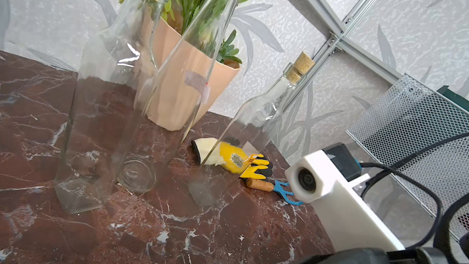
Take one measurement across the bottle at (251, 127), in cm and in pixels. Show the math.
True span: about 24.5 cm
Edge pixels: (188, 189), (297, 83)
Apparent span = sqrt((297 - 188)^2 + (189 - 83)^2) = 152 px
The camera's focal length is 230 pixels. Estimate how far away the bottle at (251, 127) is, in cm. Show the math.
Depth = focal length * true span / apparent span = 230 * 24.5 / 152 = 37.1 cm
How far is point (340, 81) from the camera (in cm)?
76.1
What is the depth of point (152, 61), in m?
0.20
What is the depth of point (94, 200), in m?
0.28
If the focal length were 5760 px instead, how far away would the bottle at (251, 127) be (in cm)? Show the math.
Depth = focal length * true span / apparent span = 5760 * 24.5 / 152 = 928.4 cm
